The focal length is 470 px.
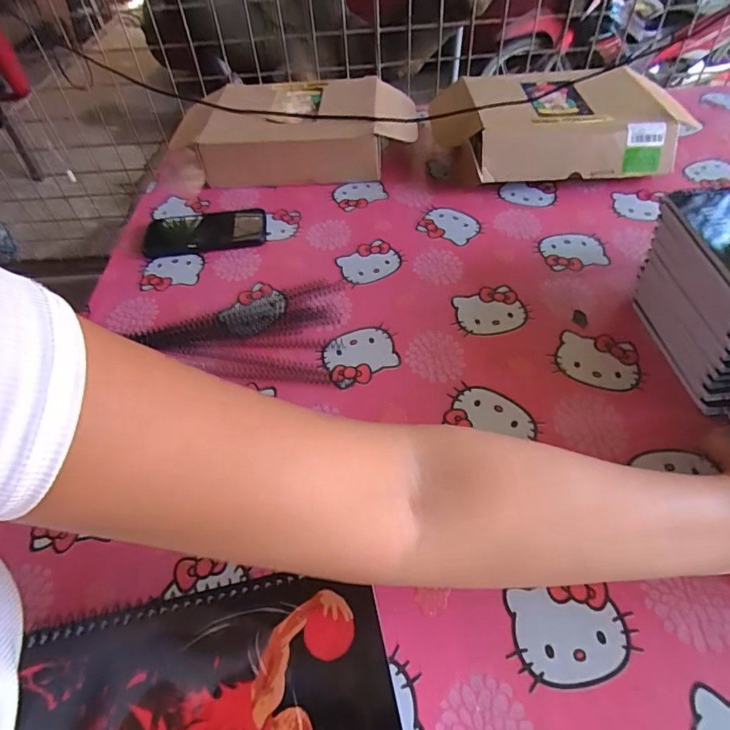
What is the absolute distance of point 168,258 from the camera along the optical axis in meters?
0.623

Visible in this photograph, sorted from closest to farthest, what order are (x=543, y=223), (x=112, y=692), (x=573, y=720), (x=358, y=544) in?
(x=358, y=544)
(x=112, y=692)
(x=573, y=720)
(x=543, y=223)

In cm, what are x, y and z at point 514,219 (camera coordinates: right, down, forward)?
(20.4, -19.9, 64.1)

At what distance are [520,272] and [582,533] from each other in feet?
1.291

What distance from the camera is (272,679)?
0.233 m

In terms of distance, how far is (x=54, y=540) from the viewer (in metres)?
0.390

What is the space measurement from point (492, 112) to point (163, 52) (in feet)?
2.123

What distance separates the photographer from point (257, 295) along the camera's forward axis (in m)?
0.577

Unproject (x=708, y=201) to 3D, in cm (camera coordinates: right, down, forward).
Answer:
(33.0, -15.7, 45.0)

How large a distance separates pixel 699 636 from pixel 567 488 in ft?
0.683

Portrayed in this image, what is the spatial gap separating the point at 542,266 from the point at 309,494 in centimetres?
49.7

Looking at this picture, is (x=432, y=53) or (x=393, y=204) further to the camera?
(x=432, y=53)

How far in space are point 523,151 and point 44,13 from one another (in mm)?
867

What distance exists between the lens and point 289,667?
236 mm

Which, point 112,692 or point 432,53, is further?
point 432,53

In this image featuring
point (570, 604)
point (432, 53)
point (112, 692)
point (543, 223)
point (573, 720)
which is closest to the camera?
point (112, 692)

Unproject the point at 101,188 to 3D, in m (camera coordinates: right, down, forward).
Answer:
(-0.595, -0.400, 1.054)

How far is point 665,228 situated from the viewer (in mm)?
472

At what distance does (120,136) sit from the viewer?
100.6 centimetres

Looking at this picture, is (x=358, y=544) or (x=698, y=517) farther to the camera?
(x=698, y=517)

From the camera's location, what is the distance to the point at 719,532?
0.840 feet

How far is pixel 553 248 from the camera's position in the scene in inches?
23.57

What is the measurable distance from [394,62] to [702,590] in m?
0.923
